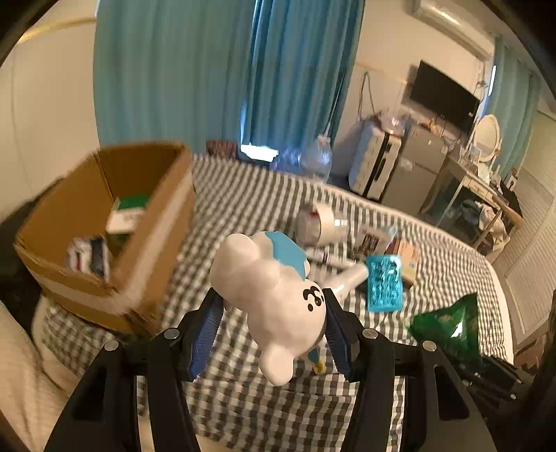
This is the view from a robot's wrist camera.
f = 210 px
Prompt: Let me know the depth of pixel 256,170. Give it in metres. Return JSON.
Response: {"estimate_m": 0.514}

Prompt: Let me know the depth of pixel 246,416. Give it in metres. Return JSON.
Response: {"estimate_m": 0.187}

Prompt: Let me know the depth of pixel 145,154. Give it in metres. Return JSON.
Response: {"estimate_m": 0.319}

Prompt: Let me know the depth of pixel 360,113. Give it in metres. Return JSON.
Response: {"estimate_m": 1.568}

